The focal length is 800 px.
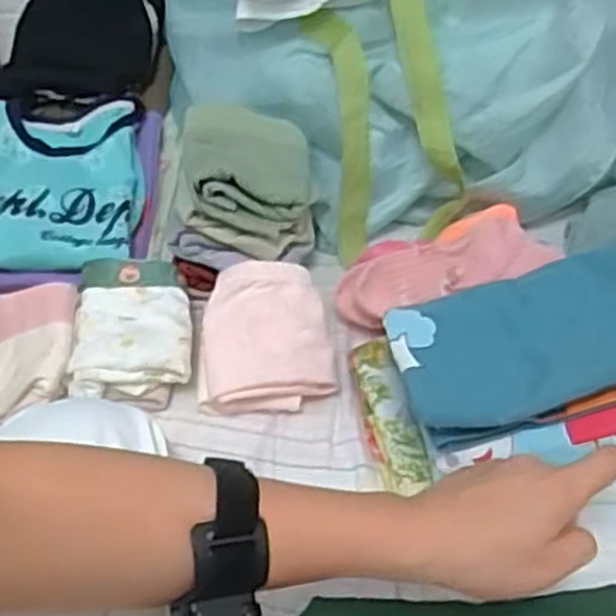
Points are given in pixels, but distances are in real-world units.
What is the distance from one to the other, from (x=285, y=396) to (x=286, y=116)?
0.247m

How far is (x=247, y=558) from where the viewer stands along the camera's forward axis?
0.362 meters

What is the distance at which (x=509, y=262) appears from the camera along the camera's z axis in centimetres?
61.5

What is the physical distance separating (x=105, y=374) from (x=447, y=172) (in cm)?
31.2

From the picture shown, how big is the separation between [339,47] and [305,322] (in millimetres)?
230

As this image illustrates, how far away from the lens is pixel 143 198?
71.6 centimetres

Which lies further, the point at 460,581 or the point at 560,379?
the point at 560,379

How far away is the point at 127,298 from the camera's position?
61.7cm

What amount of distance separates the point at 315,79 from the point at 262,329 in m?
0.221

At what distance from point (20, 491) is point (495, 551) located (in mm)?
219

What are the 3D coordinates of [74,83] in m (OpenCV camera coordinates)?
(-0.231, -0.219, 0.795)

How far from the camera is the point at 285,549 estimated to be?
376 mm

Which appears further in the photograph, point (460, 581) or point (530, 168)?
point (530, 168)

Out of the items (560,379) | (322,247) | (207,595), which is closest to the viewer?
(207,595)

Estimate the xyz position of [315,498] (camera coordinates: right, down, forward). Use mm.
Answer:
(3, 94, 390)

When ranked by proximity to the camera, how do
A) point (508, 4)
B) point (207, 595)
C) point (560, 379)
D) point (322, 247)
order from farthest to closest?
point (322, 247) > point (508, 4) > point (560, 379) > point (207, 595)

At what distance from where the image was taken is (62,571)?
13.70 inches

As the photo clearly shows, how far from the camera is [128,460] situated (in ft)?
1.205

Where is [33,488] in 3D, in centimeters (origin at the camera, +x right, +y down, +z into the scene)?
(-11.9, 7.9, 34.0)

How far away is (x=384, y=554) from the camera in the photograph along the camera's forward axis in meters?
0.378

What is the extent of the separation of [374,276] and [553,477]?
0.772ft

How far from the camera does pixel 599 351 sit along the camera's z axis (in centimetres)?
47.1
